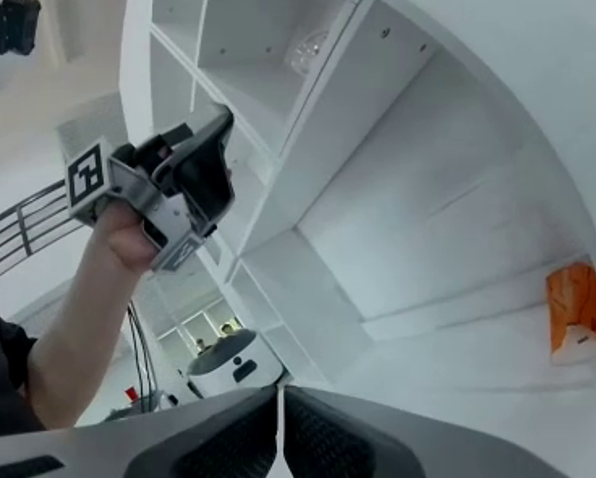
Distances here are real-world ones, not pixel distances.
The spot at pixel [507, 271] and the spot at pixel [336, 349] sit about 537 millimetres from each other.
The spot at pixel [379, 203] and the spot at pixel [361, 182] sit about 69 millimetres from each other.
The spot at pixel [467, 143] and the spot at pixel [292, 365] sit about 907 millimetres from each other.
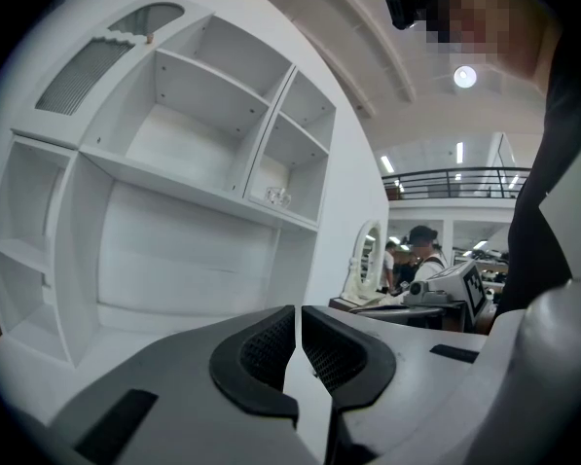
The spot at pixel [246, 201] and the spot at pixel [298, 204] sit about 302 millimetres from each other.
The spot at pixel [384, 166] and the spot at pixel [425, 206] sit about 1854 millimetres from each other.
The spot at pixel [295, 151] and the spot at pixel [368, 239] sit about 1253 millimetres from each other.
